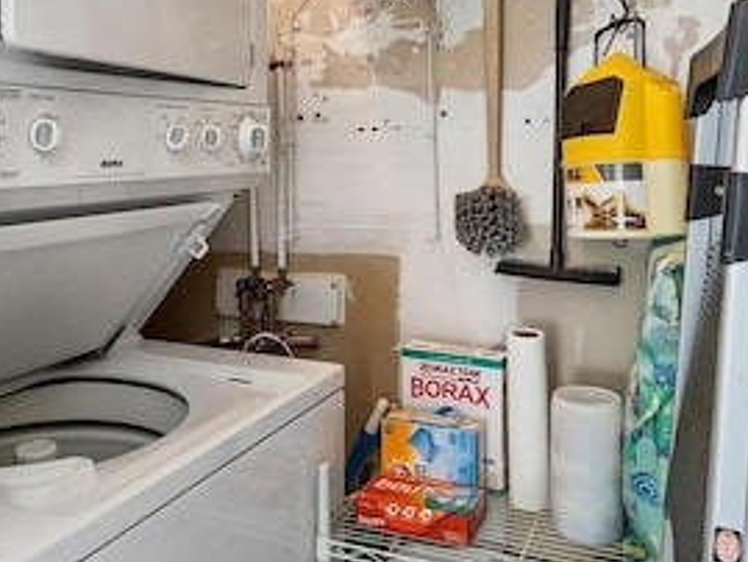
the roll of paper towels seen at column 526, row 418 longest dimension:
0.27 m
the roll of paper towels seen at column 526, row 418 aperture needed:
0.06 m
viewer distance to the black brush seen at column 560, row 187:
1.46 m
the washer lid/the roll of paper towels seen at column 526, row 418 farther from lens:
the roll of paper towels
